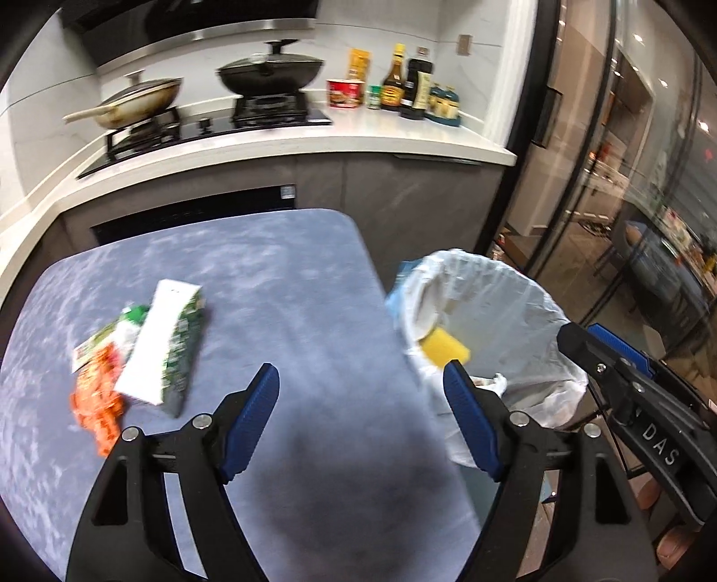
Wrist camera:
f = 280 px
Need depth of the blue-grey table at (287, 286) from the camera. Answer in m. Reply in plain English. The z-distance from the camera to the blue-grey table at (287, 286) is 0.298 m.
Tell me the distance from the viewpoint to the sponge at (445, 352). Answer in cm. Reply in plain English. The sponge at (445, 352) lies at roughly 43.3 cm from the camera.
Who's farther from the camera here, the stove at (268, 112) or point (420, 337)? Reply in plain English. Comparing the stove at (268, 112) with point (420, 337), the object at greater depth is the stove at (268, 112).
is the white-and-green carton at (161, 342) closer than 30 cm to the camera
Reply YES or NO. YES
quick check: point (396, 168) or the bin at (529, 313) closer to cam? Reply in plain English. Between the bin at (529, 313) and point (396, 168), the nearer to the camera turns out to be the bin at (529, 313).
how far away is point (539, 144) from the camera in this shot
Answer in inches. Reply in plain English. Point (539, 144) sits 25.3 in from the camera.
